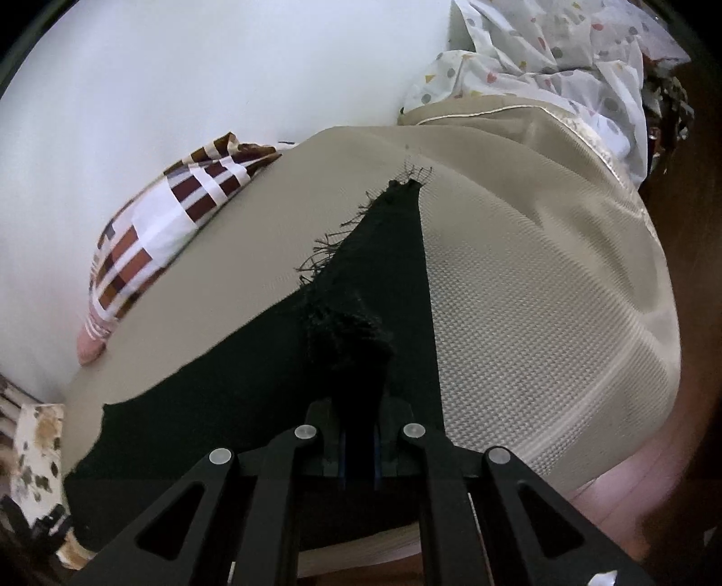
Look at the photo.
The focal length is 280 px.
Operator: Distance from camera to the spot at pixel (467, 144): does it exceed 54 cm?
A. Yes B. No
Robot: B
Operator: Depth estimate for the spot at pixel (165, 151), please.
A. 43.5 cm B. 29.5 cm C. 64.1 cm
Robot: A
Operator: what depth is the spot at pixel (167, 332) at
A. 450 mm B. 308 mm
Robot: B
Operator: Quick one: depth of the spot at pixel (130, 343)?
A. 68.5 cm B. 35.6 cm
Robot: B
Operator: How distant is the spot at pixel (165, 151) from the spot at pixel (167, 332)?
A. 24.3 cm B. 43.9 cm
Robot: B
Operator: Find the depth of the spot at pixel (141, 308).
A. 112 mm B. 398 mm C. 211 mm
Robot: B
